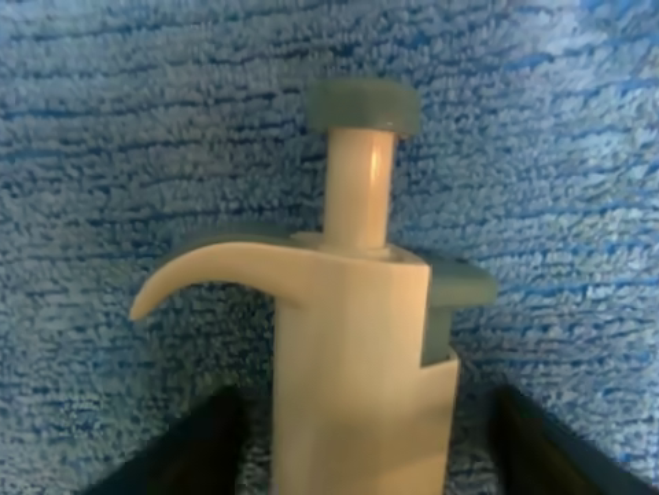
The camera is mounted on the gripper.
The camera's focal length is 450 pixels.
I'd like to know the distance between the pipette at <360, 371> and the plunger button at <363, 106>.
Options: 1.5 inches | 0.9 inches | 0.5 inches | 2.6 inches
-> 1.5 inches
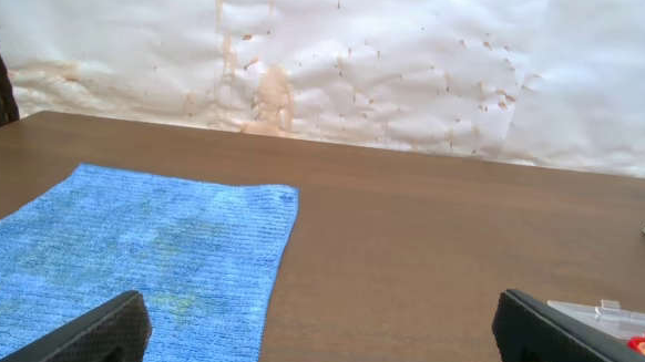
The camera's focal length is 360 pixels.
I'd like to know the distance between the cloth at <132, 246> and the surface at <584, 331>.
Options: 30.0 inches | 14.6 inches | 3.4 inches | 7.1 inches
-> 14.6 inches
